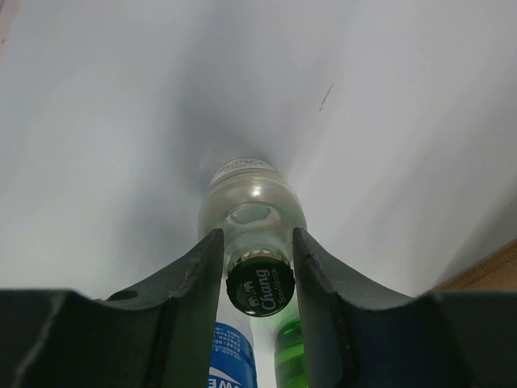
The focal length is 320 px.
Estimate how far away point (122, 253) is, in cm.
29.0
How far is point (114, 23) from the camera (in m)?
0.240
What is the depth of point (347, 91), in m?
0.267
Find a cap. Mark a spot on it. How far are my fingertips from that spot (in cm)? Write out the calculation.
Where the fingertips would meet: at (257, 234), depth: about 14.9 cm
Cap: at (261, 282), depth: about 12.3 cm
Ahead = object depth - fingertip depth = 12.3 - 14.9 = -2.6 cm
Right of the fingertips: about 0.2 cm
Down from the fingertips: about 1.6 cm
Distance = sqrt(ahead^2 + right^2 + down^2) = sqrt((-2.6)^2 + 0.2^2 + 1.6^2) = 3.1 cm
